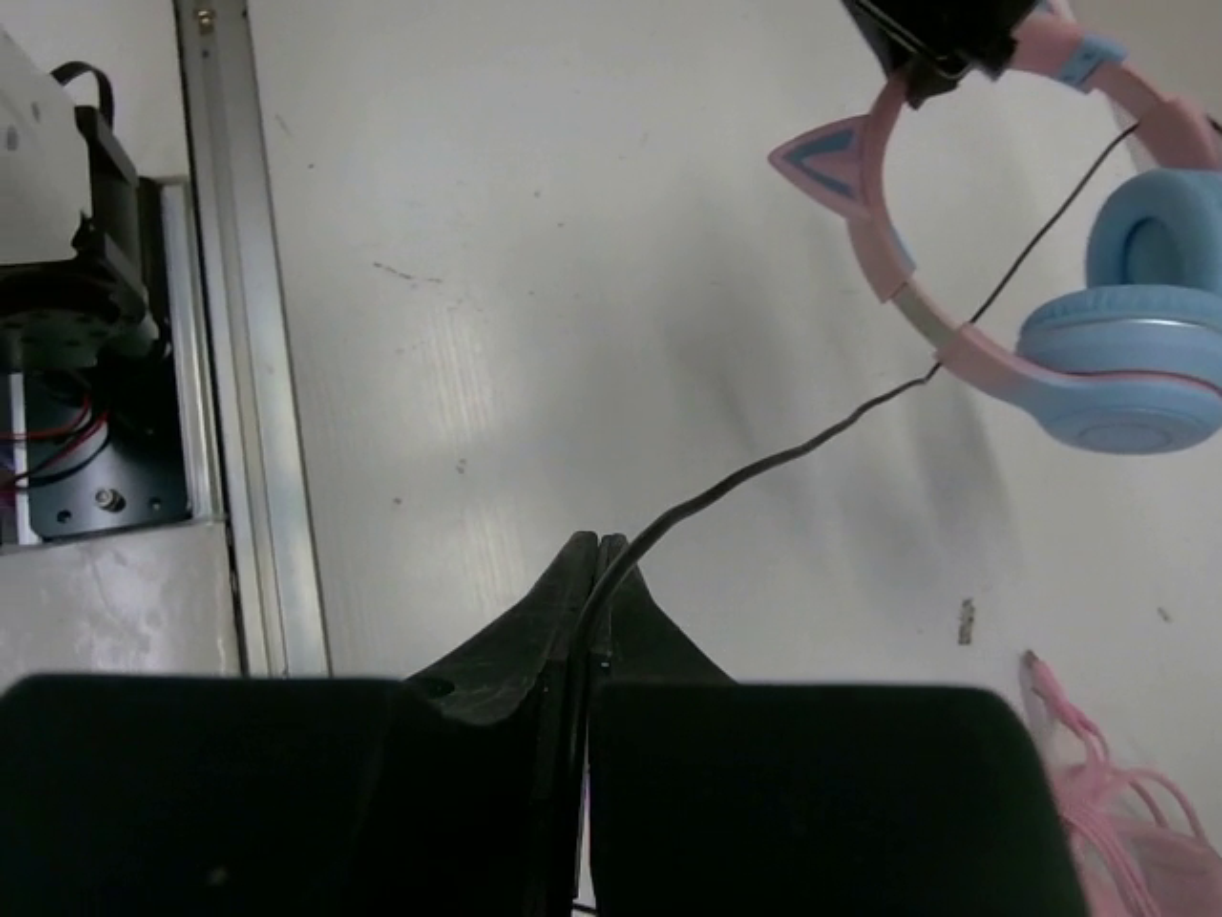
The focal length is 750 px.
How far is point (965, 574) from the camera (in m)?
0.495
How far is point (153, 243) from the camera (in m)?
0.414
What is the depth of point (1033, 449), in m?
0.537
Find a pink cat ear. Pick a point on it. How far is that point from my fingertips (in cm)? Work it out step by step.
Where the fingertips would meet: at (598, 549), depth ≈ 14.9 cm
Pink cat ear: at (821, 161), depth ≈ 32.9 cm
Ahead = object depth - fingertip depth = 32.9 - 14.9 = 18.0 cm
Right of the fingertips ≈ 9.1 cm
Down from the fingertips ≈ -14.7 cm
Total distance = √(ahead² + right² + down²) = √(18.0² + 9.1² + (-14.7)²) = 25.0 cm
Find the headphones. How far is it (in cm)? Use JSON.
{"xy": [1114, 367], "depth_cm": 29.5}
